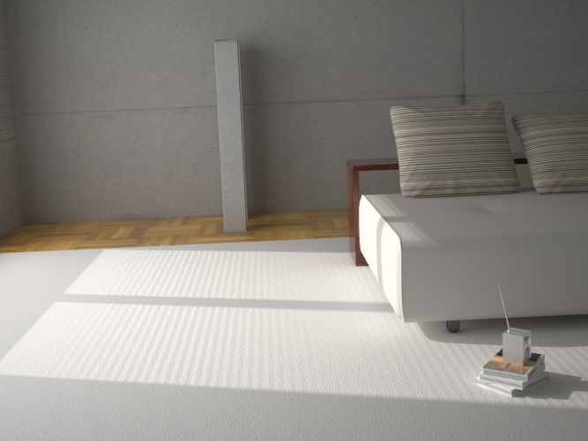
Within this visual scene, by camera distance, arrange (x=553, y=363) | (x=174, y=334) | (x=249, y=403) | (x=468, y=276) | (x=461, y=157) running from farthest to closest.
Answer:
(x=461, y=157)
(x=174, y=334)
(x=468, y=276)
(x=553, y=363)
(x=249, y=403)

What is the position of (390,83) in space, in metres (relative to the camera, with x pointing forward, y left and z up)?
(7.71, -0.95, 1.36)

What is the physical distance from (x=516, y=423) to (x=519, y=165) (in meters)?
5.25

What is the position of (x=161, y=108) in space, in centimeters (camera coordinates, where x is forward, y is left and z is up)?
(767, 131, 111)

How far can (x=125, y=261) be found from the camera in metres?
5.98

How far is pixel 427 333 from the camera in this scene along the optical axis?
161 inches

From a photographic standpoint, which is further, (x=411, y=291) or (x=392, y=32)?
(x=392, y=32)

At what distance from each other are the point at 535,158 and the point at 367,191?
9.29ft

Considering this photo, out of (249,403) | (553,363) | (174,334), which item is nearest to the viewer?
(249,403)

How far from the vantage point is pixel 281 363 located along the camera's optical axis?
375 cm

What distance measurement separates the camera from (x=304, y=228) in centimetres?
699

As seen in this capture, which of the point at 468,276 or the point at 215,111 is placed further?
the point at 215,111

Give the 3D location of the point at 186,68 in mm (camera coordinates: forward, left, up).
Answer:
(7611, 1058, 1493)

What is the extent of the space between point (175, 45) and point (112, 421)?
5077 mm

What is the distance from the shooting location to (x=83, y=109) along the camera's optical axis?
764 centimetres

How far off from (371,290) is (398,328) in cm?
76

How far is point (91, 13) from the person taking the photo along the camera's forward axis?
24.5 ft

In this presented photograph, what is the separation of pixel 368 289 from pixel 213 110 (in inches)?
133

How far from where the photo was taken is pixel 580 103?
308 inches

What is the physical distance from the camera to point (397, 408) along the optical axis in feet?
10.5

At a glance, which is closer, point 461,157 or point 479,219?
point 479,219

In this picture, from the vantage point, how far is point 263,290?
16.5 feet

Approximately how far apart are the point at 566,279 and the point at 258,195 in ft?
14.1
